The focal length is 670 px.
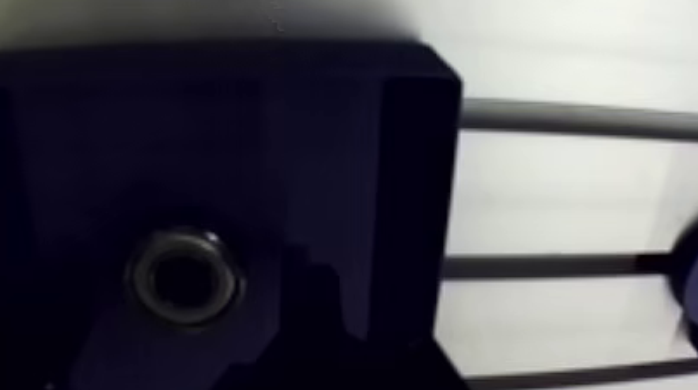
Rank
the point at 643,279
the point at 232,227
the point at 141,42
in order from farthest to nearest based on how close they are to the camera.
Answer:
the point at 643,279 > the point at 232,227 > the point at 141,42

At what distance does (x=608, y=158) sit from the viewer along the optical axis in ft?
0.632

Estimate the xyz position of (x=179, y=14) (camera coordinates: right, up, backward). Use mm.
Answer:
(-43, 46, -162)

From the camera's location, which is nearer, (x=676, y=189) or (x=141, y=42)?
(x=141, y=42)

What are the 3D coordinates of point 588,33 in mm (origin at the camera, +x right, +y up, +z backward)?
(68, 45, -175)

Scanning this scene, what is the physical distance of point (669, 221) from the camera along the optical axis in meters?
0.205

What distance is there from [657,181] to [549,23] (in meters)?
0.066

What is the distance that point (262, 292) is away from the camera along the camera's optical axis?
0.636ft

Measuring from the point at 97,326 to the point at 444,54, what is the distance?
0.429ft

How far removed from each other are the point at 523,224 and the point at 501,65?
0.169 feet

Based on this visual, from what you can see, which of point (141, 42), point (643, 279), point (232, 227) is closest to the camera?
point (141, 42)

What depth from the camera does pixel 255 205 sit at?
0.595 ft

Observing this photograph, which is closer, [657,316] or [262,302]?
[262,302]

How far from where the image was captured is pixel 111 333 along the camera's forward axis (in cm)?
19.4

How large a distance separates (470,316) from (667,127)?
9.0cm

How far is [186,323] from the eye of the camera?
179mm

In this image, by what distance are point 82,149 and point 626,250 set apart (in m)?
0.172

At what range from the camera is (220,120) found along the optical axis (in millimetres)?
170

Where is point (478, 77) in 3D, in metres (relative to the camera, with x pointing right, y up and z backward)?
(0.036, 0.032, -0.177)

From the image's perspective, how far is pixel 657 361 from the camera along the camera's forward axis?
24.3 cm

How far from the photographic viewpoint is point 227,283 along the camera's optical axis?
0.176 metres

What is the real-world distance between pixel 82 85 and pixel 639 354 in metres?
0.213
